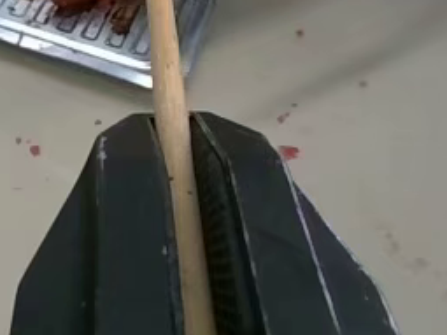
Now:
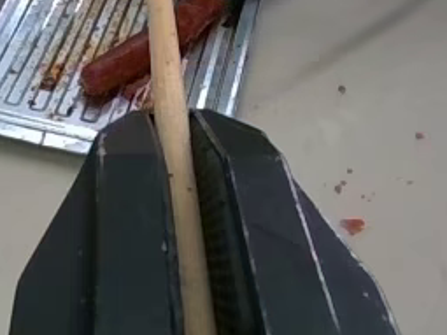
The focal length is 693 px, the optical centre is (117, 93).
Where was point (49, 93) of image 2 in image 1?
[29, 2]
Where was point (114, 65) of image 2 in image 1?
out of view
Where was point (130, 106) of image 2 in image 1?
[105, 21]
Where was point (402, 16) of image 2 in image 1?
out of view
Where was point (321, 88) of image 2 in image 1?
[279, 30]
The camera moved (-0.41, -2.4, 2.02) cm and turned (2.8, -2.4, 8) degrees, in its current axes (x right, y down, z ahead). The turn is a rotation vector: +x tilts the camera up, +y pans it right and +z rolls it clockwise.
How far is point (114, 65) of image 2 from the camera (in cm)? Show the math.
Match in image 1: out of view, so can't triangulate
Estimated depth ≈ 30.4 cm
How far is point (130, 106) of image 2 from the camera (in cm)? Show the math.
Match in image 1: (105, 21)
Lens distortion: small
Corrected for the turn = (105, 21) rotated by (-2.8, 2.4, -8) degrees = (126, 55)
Disparity in y = 55 − 106 = -51 px
Pixels from centre = 55 − 93 = -38 px
Depth = (focal length × move down − pixels from centre × move ahead) / disparity = (693 × (-2.4) − (-38) × 2.02) / (-51) = (-1663.2 − (-76.76)) / (-51) = -1586.44 / (-51) = 31.1 cm
